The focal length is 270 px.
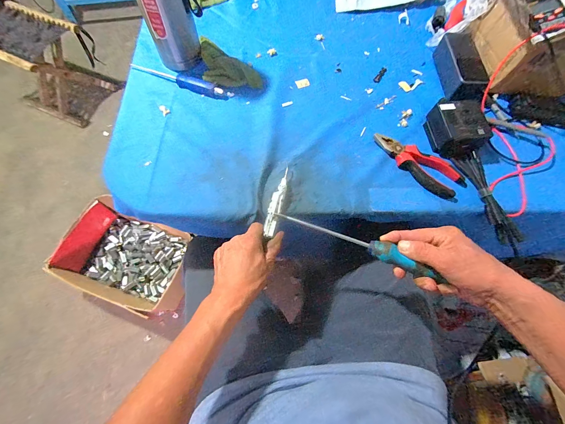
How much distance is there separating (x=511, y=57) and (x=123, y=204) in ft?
2.23

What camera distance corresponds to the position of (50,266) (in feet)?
2.67

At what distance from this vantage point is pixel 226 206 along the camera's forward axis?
42.2cm

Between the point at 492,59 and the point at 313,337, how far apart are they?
60.1cm

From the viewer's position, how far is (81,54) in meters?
1.15

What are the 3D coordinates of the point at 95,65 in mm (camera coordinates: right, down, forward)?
(-834, -656, 1204)

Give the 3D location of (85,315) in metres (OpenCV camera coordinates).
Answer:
(-0.676, 0.355, 0.924)

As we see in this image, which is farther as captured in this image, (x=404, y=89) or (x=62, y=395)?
(x=62, y=395)

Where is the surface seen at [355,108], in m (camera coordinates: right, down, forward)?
(0.135, -0.193, 0.501)

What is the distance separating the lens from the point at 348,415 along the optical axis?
0.31 meters

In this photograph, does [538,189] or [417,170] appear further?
[538,189]

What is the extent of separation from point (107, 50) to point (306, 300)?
1.89m

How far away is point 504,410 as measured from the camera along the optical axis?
664mm

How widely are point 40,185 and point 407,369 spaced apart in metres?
1.40

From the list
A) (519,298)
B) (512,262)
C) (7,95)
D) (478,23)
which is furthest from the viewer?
(7,95)

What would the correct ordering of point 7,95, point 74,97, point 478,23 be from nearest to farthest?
point 478,23 → point 74,97 → point 7,95

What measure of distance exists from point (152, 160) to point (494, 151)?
57.6 cm

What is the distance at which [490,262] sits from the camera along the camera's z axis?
0.986 ft

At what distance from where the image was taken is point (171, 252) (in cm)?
98.5

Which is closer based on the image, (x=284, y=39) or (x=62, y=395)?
(x=284, y=39)

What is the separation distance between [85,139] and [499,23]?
1.47 m

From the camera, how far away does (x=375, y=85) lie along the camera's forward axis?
0.52 metres

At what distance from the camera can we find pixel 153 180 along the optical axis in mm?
427
